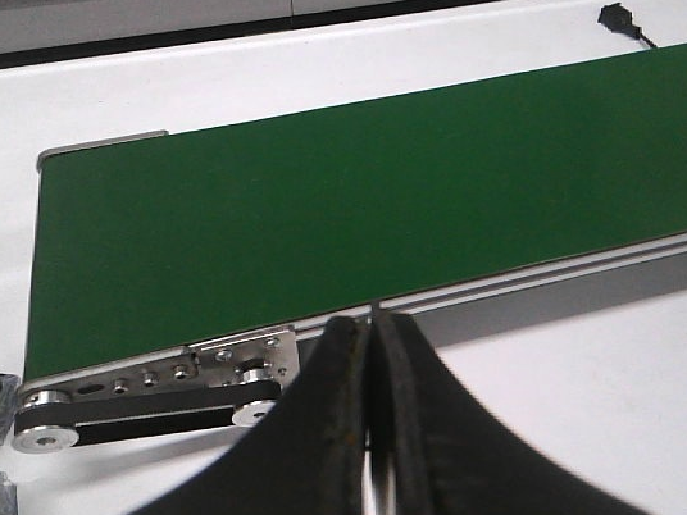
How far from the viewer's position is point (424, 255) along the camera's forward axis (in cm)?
33.9

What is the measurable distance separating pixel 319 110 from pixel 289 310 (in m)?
0.15

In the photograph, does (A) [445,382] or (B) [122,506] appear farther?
(B) [122,506]

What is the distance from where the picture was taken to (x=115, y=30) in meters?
0.54

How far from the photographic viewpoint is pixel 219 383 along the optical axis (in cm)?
33.1

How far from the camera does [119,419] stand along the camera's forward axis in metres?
0.30

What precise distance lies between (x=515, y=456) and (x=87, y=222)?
33.4 cm

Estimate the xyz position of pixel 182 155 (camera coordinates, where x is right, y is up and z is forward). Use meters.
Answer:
(-0.098, 0.063, 0.386)

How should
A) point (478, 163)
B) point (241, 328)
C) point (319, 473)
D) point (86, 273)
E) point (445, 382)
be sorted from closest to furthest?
1. point (319, 473)
2. point (445, 382)
3. point (241, 328)
4. point (86, 273)
5. point (478, 163)

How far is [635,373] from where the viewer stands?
0.37 m

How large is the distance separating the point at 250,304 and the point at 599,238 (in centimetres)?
19.0

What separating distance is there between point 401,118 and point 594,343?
0.598ft

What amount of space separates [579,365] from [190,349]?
223 millimetres

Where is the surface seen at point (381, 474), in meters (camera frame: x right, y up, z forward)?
(0.006, -0.035, 0.106)

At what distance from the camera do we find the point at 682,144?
377 mm

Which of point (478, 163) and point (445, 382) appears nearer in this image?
point (445, 382)

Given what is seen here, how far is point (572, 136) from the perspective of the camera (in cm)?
38.5

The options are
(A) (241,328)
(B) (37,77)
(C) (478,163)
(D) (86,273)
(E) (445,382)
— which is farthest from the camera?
(B) (37,77)

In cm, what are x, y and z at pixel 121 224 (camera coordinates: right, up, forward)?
(-12.4, 1.9, 35.8)

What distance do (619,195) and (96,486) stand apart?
327mm

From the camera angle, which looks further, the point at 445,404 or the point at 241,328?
the point at 241,328

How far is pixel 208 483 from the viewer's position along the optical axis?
0.220 ft

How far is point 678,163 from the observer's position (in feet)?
1.21
